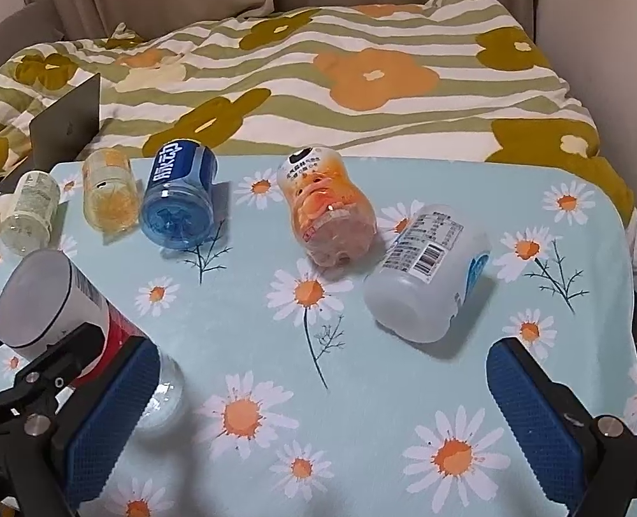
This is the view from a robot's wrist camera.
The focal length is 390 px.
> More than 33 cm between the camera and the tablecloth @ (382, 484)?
nope
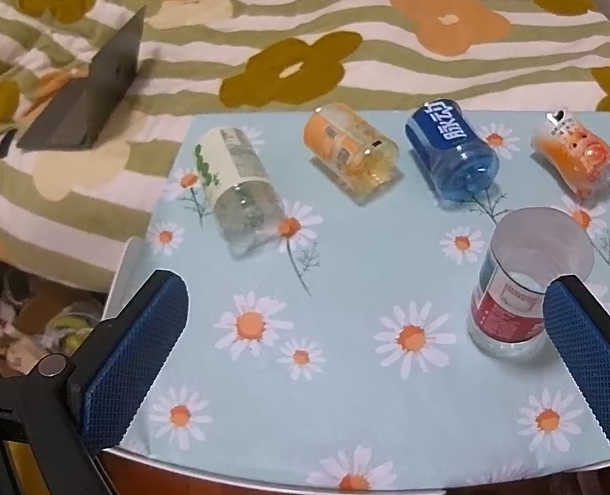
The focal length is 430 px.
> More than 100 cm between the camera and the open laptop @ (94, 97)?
nope
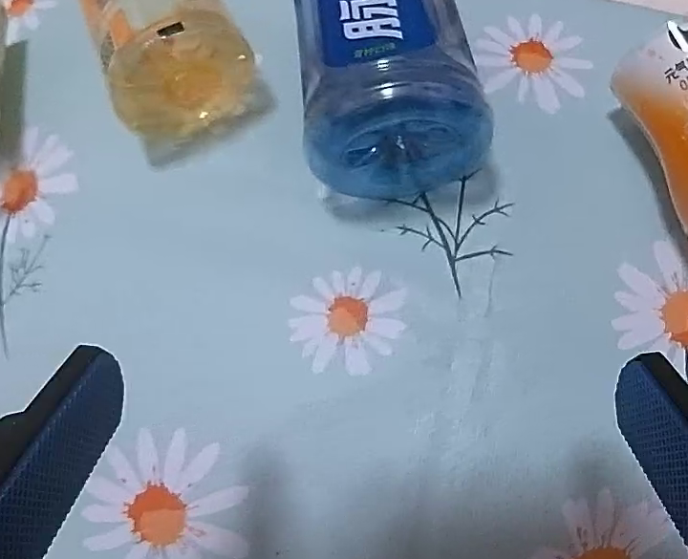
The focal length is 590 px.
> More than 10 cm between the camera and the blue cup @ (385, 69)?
yep
